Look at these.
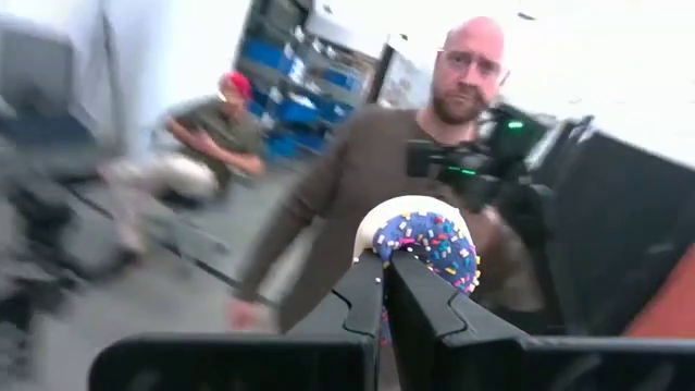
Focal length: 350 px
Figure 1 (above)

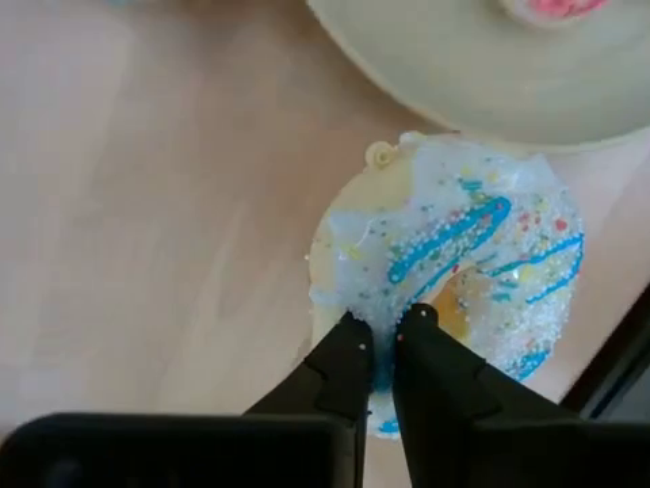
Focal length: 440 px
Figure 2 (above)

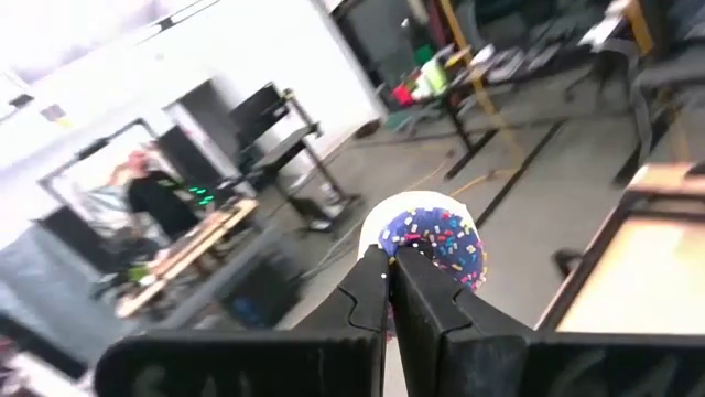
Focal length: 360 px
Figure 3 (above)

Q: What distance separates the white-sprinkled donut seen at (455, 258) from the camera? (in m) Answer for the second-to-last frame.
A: Close to 0.10 m.
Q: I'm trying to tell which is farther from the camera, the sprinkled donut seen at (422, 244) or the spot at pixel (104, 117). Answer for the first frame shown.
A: The spot at pixel (104, 117) is the more distant one.
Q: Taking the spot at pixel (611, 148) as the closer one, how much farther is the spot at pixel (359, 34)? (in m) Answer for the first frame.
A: Looks like 1.98 m.
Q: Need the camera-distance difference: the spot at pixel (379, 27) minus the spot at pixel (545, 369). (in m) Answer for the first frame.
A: The spot at pixel (379, 27) is farther by 3.05 m.
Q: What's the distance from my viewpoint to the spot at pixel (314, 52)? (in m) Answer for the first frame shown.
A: Roughly 3.37 m.
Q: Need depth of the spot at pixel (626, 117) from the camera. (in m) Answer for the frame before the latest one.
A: It's 0.15 m away.
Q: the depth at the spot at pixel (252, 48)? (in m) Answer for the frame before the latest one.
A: Close to 0.13 m.
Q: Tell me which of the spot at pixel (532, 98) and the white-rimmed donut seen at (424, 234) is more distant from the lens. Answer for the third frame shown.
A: The spot at pixel (532, 98), it's more distant.
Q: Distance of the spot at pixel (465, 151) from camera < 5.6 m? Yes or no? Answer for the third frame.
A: yes
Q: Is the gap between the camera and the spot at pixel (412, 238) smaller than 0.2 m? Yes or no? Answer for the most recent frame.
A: yes
